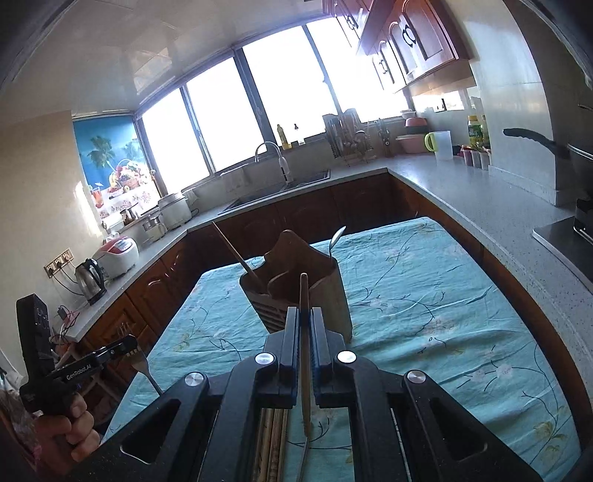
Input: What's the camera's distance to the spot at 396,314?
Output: Looks like 35.5 cm.
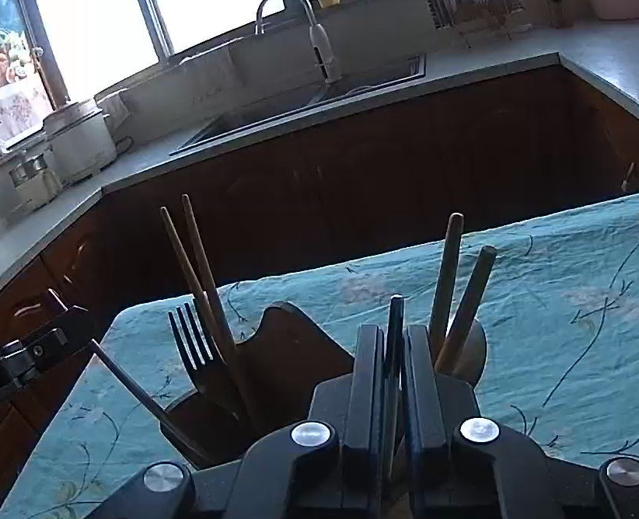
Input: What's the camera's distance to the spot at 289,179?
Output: Looks like 131.6 cm.
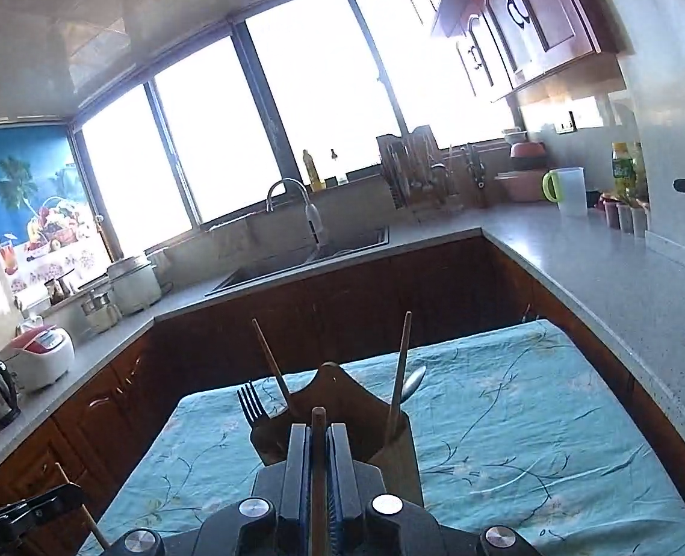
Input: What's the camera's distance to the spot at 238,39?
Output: Looks like 180.2 cm.
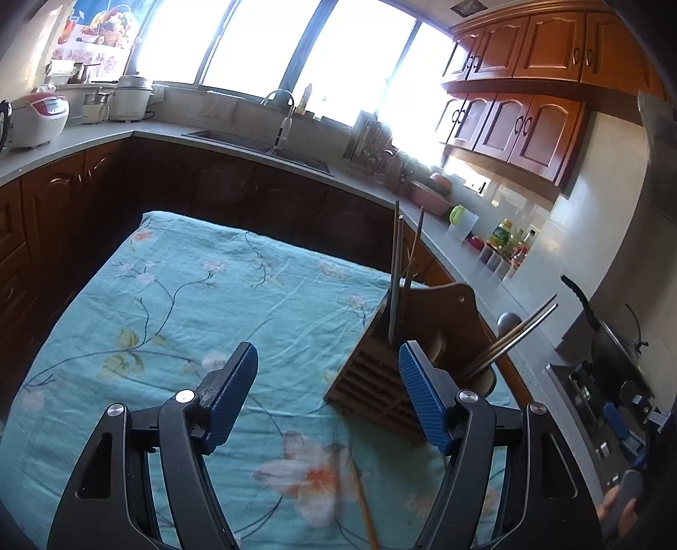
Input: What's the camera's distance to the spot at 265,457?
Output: Looks like 20.4 cm.
